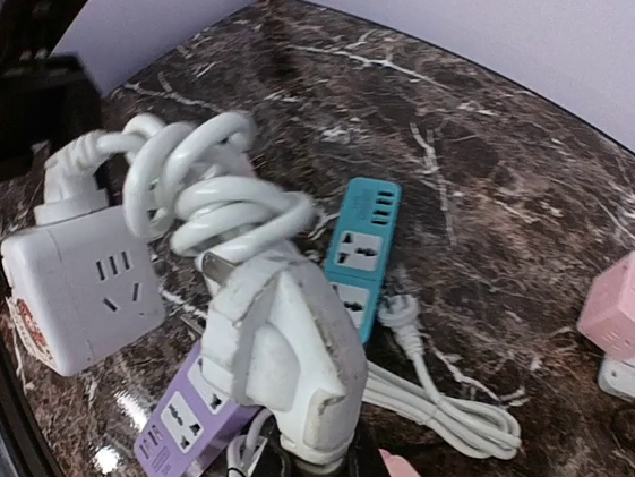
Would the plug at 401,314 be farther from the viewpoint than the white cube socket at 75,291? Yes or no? Yes
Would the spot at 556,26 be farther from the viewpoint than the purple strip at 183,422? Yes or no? Yes
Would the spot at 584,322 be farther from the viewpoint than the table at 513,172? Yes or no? No
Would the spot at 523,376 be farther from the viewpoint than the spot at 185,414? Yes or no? Yes
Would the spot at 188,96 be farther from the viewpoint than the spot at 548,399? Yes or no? Yes
